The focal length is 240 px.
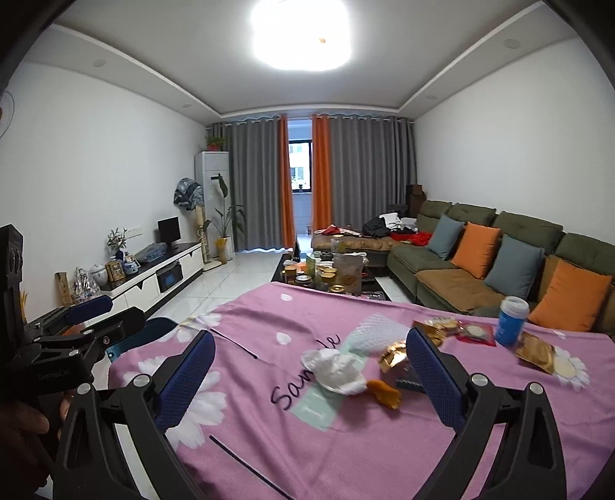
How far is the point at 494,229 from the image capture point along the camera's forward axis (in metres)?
1.37

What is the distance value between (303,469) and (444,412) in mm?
176

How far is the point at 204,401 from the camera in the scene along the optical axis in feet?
0.78

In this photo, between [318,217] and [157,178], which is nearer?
[157,178]

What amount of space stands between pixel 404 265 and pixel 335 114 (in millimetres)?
2938

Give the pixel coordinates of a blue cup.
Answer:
(511, 321)

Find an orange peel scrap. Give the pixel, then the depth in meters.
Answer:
(384,392), 0.236 meters

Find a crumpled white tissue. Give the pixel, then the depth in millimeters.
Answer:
[334,369], 268 millimeters

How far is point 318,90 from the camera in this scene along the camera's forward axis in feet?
8.71

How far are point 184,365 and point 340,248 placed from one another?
1934mm

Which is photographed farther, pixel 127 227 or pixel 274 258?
pixel 274 258

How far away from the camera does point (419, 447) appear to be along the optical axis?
170 mm

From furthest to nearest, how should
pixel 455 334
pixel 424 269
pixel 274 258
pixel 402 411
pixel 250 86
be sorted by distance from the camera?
pixel 274 258 > pixel 250 86 > pixel 424 269 > pixel 455 334 > pixel 402 411

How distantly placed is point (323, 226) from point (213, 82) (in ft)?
9.31

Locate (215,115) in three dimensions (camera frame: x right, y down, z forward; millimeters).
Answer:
(-1526, -2447, 3028)

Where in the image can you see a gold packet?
[538, 352]

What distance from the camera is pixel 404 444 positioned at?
0.18 meters

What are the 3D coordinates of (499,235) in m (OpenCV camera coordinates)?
(1.426, -0.232, 1.340)

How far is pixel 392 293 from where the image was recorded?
222.9 cm

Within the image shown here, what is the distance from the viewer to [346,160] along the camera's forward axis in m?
3.64

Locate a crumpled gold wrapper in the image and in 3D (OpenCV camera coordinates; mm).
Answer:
(392, 356), at (106, 114, 273)

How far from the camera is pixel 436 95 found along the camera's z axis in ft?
7.17

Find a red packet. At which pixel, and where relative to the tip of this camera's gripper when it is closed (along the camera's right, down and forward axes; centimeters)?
[477,333], offset (30.2, 8.4, 20.7)
